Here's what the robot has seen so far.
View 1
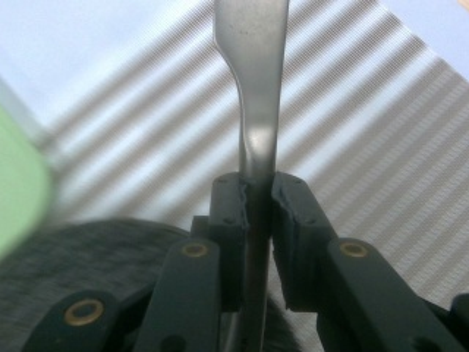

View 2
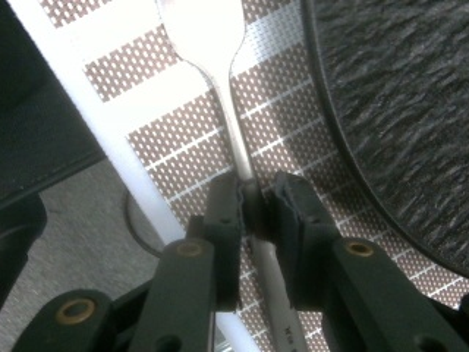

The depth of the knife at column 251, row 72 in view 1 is 77 millimeters.
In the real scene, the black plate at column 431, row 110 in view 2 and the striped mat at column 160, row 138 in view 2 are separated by 82 millimeters, point to point.
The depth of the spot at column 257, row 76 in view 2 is 99 millimeters.
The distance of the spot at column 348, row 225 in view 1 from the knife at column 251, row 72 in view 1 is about 148 millimeters.
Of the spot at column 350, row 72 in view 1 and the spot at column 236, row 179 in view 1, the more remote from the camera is the spot at column 350, row 72 in view 1.
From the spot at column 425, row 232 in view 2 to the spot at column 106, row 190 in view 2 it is 613 millimeters.
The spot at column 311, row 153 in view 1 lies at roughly 204 millimeters from the camera.
